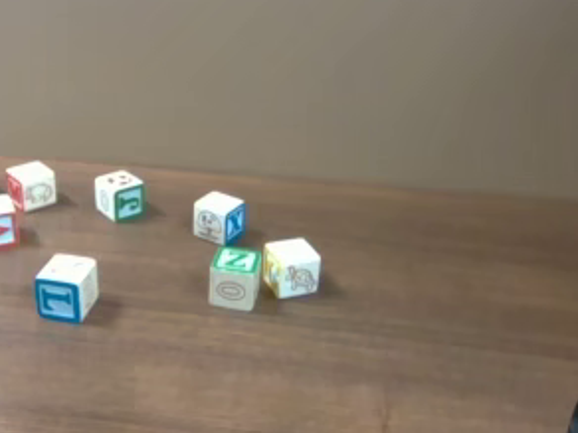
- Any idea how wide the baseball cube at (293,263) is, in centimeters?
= 3.9
